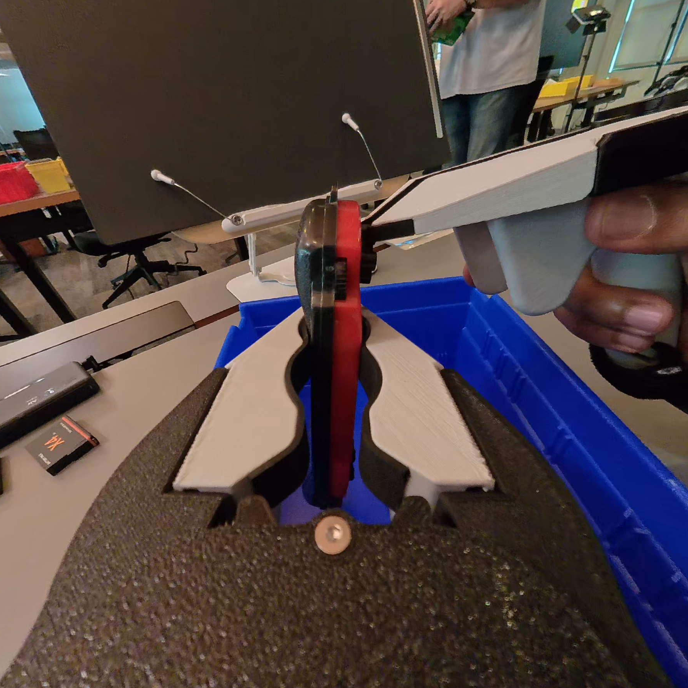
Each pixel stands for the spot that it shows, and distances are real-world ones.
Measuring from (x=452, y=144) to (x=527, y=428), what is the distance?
1.827 m

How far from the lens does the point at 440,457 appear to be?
0.070m

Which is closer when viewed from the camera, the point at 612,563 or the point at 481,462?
the point at 481,462

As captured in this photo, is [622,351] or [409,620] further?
[622,351]

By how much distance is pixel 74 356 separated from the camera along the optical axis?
16.17 inches

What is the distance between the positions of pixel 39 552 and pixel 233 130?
1.367 feet

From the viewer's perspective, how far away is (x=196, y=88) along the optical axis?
0.317 m

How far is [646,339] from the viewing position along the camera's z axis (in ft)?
0.453

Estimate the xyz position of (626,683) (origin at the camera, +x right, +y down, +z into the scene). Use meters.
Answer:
(0.035, 0.042, 0.040)

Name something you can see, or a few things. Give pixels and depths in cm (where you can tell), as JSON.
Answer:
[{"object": "white stand", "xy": [297, 210]}, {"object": "blue bin", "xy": [506, 347], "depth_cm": 22.7}, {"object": "person", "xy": [494, 45], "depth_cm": 123.7}, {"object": "black hub", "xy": [28, 403], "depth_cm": 31.3}]

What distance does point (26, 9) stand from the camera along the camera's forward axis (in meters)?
0.260

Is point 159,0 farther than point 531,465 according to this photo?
Yes

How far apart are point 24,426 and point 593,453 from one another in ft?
1.543

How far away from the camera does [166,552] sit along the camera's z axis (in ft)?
0.164

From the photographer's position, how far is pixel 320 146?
14.80 inches

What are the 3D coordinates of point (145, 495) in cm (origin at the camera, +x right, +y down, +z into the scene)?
(-3.9, 3.0, 6.1)

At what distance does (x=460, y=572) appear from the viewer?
49mm

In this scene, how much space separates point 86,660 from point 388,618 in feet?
0.128
